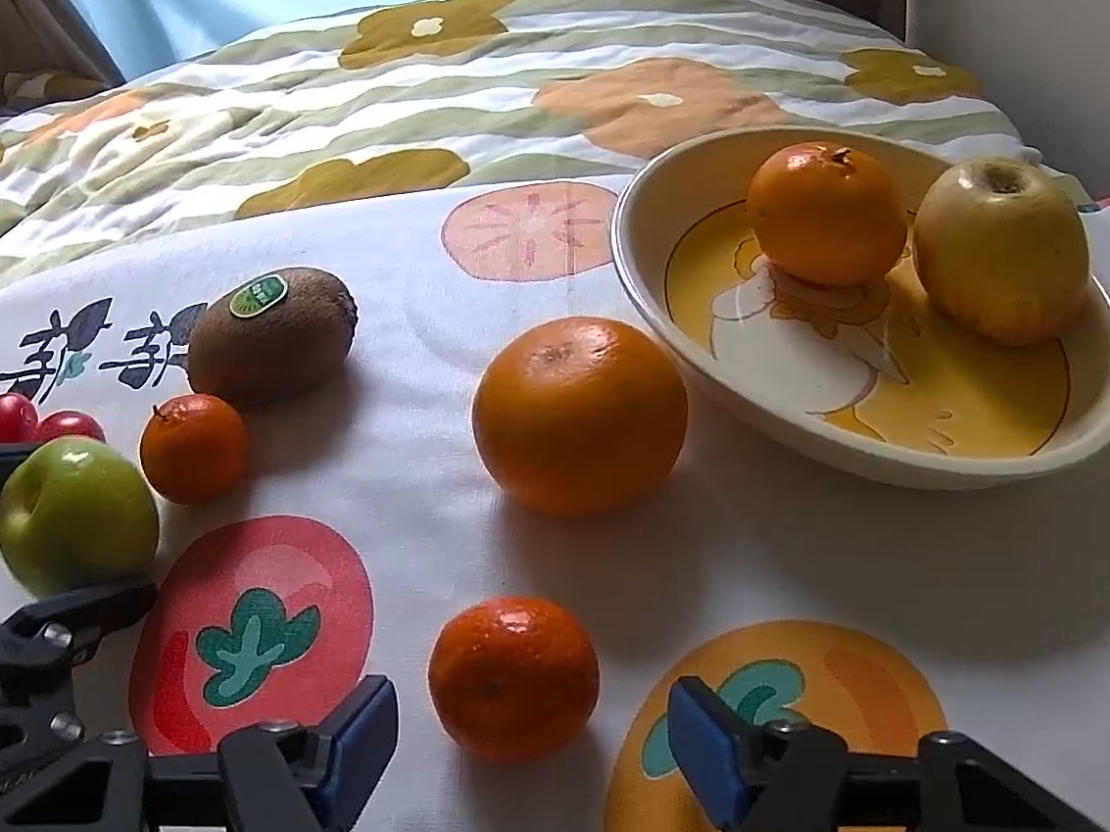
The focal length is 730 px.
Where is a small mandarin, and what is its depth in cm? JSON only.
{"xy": [515, 678], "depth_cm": 13.6}
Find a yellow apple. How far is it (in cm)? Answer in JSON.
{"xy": [1003, 250], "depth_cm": 19.5}
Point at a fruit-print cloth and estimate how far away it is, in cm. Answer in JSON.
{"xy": [861, 554], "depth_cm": 19.3}
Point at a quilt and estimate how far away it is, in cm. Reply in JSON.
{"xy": [28, 162], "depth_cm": 83.5}
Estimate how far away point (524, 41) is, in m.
0.865
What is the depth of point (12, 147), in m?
0.881
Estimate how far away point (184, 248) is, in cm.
32.4
